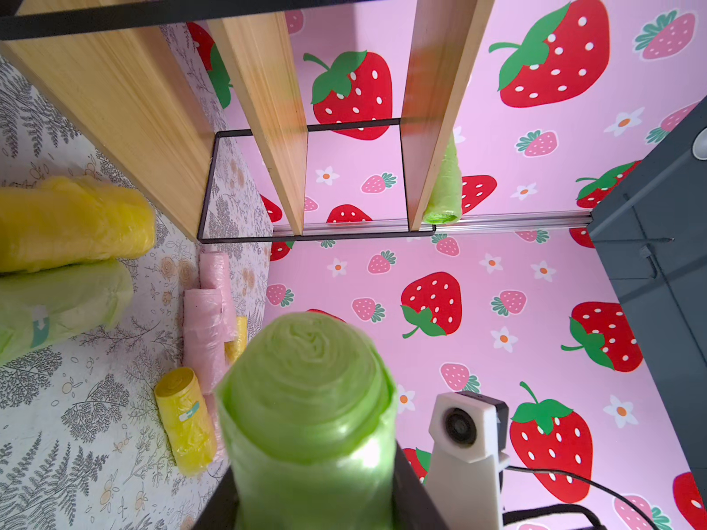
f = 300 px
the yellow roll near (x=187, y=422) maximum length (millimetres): 131
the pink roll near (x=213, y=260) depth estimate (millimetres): 461
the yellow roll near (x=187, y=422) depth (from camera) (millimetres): 367
